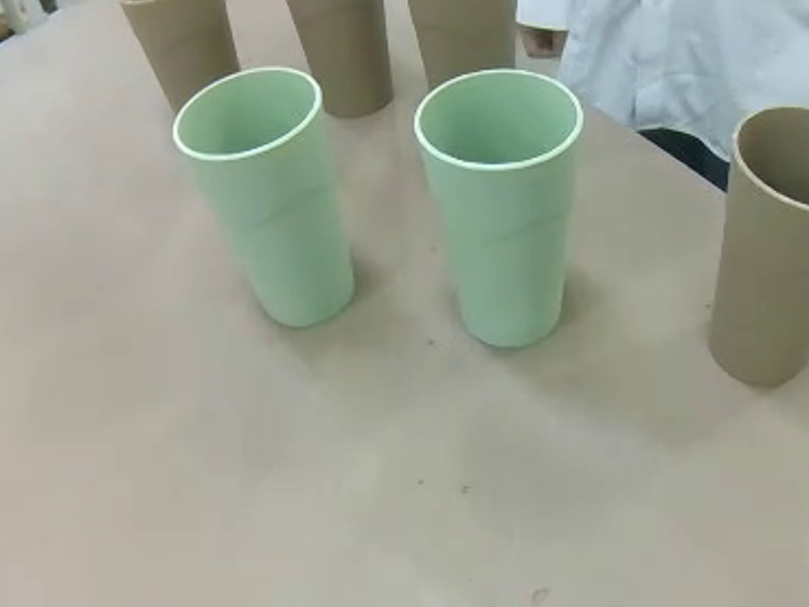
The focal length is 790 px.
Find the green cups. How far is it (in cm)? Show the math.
Location: (266, 193)
Edge pixels: (224, 226), (332, 168)
Size in the image = sqrt((332 - 224)**2 + (226 - 168)**2) = 123 px
Physical size ~ 7.3 cm
Depth = focal length * physical size / size in the image = 790 * 7.3 / 123 = 46.9 cm
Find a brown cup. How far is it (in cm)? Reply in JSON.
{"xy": [801, 242], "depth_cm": 35.6}
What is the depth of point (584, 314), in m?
0.522
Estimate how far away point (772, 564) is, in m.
0.412
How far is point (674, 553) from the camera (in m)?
0.423
